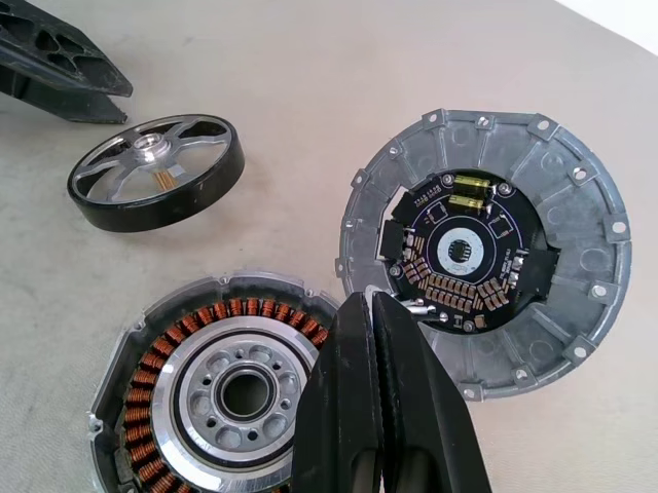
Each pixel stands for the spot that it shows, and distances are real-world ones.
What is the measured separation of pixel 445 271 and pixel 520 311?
0.086 ft

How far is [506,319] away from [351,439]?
8.2 cm

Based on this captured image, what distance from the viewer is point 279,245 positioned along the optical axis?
8.48 inches

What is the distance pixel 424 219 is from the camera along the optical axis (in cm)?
14.2

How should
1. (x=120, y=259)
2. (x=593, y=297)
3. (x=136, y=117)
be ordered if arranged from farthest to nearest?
(x=136, y=117) → (x=120, y=259) → (x=593, y=297)

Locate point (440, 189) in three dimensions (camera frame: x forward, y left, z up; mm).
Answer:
(138, -40, 19)

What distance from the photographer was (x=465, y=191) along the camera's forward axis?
13.2 cm

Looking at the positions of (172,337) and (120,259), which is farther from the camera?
(120,259)

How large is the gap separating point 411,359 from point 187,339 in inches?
3.92

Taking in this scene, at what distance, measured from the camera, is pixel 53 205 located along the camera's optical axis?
211 millimetres

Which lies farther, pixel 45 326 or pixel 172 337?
pixel 45 326

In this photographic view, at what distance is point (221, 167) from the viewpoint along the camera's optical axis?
183 mm

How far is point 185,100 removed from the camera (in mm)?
280

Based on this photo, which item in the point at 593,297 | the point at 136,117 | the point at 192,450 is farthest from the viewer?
the point at 136,117

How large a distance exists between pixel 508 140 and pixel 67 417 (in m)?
0.180

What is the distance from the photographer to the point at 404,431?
0.200 ft

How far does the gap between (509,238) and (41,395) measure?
0.578 ft

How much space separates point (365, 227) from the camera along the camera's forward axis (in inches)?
5.91

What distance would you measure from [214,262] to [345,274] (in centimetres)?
8.0

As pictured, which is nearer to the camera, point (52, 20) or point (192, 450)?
point (192, 450)

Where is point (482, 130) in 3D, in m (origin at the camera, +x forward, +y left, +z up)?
(0.123, -0.049, 0.035)

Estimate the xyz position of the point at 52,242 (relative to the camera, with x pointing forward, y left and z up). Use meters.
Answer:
(0.197, 0.132, 0.001)

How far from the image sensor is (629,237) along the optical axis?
10.0 cm
